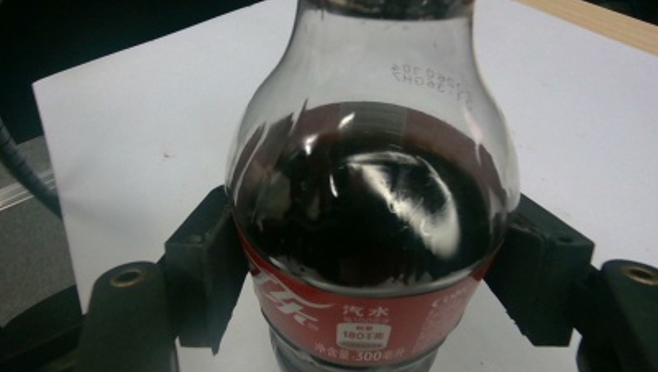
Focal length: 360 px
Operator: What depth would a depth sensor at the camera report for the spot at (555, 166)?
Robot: The depth is 24.4 centimetres.
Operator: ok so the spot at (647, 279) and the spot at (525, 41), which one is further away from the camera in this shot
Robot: The spot at (525, 41) is more distant.
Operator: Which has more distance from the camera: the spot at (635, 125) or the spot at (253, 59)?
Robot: I'd go with the spot at (253, 59).
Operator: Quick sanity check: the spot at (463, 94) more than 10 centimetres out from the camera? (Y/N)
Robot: N
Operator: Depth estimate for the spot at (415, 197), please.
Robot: 6.3 centimetres or so.
